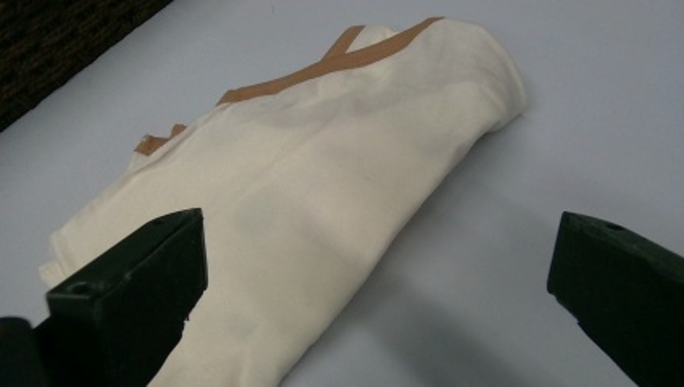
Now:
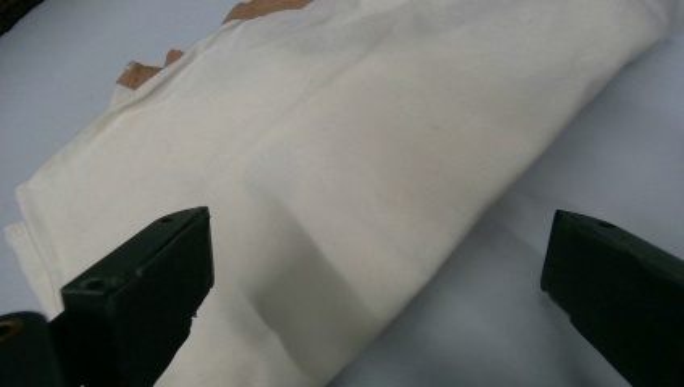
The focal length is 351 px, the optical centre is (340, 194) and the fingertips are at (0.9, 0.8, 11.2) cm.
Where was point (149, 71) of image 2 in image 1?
[159, 141]
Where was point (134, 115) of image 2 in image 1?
[148, 175]
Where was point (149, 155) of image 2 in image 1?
[159, 205]
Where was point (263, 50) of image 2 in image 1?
[247, 125]
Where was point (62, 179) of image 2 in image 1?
[89, 226]
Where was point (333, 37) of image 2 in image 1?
[298, 116]
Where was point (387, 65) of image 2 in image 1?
[336, 136]
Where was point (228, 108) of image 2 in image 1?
[221, 168]
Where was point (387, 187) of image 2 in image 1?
[336, 219]
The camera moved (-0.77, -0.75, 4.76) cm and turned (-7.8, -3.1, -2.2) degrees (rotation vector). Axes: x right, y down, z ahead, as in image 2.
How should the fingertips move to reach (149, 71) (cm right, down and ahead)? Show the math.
Match in image 1: (159, 141)
Lens distortion: small
With the camera's turn undone = (159, 141) rotated by (7.8, 3.1, 2.2) degrees = (180, 86)
Parallax in x = 180 - 149 = 31 px
Pixels from centre = 180 - 340 = -160 px
Depth = (focal length × move right - pixels from centre × move ahead) / parallax = (351 × (-0.77) - (-160) × 4.76) / 31 = (-270.27 - (-761.6)) / 31 = 491.33 / 31 = 15.8 cm
Right of the camera = (x - centre x) × depth / focal length = (149 - 340) × 15.8 / 351 = -8.6 cm
Down from the camera = (y - centre y) × depth / focal length = (71 - 194) × 15.8 / 351 = -5.5 cm
Offset = (right, down, depth) - fingertips = (-8.6, -5.5, 15.8) - (0.9, 0.8, 11.2) = (-9.5, -6.3, 4.6) cm
Between the fingers? no
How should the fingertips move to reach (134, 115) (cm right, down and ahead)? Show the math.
Match in image 1: (148, 175)
Lens distortion: small
With the camera's turn undone = (148, 175) rotated by (7.8, 3.1, 2.2) degrees = (171, 121)
Parallax in x = 171 - 134 = 37 px
Pixels from centre = 171 - 340 = -169 px
Depth = (focal length × move right - pixels from centre × move ahead) / parallax = (351 × (-0.77) - (-169) × 4.76) / 37 = (-270.27 - (-804.44)) / 37 = 534.17 / 37 = 14.4 cm
Right of the camera = (x - centre x) × depth / focal length = (134 - 340) × 14.4 / 351 = -8.5 cm
Down from the camera = (y - centre y) × depth / focal length = (115 - 194) × 14.4 / 351 = -3.2 cm
Offset = (right, down, depth) - fingertips = (-8.5, -3.2, 14.4) - (0.9, 0.8, 11.2) = (-9.4, -4.0, 3.2) cm
Between the fingers? no
